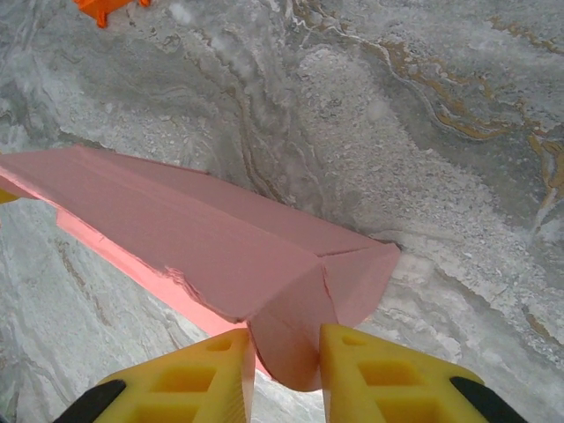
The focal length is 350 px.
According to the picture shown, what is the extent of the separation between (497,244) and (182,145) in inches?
9.02

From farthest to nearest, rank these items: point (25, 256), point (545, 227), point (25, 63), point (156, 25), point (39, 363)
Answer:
point (25, 63) > point (25, 256) > point (39, 363) > point (156, 25) > point (545, 227)

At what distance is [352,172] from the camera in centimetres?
20.8

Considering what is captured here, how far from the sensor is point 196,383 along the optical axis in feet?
0.240

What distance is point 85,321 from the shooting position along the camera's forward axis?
33.0 cm

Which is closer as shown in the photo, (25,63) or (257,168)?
(257,168)

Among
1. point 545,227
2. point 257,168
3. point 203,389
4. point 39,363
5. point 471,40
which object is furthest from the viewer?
point 39,363

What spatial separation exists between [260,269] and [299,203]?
13.4 centimetres

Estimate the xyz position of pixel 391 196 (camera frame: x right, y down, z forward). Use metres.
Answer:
(0.062, -0.009, 0.196)

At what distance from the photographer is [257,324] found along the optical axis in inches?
3.08

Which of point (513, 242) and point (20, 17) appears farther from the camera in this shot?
point (20, 17)

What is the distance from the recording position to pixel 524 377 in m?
0.160

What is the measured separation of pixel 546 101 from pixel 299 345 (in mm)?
166

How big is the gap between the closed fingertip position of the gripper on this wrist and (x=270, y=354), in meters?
0.012

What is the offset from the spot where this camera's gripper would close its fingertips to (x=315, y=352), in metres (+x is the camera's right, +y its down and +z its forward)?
(0.008, 0.004, 0.002)

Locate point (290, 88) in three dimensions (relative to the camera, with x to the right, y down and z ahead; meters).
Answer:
(0.005, -0.084, 0.233)

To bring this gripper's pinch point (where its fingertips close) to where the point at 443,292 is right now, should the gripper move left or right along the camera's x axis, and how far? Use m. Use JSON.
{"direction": "right", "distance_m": 0.083}

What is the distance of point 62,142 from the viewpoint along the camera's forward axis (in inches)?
14.61

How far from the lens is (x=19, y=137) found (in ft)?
1.376

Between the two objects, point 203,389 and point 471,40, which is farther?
point 471,40

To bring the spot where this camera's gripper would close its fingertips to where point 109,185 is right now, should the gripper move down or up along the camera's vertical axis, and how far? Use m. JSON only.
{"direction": "up", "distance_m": 0.045}

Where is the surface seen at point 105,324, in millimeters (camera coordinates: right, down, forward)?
(-164, 104, 315)

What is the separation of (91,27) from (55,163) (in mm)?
295

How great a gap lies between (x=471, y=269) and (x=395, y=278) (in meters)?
0.039

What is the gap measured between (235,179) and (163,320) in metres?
0.131

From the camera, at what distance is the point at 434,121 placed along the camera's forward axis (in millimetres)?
187

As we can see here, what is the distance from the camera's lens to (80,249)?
13.43 inches
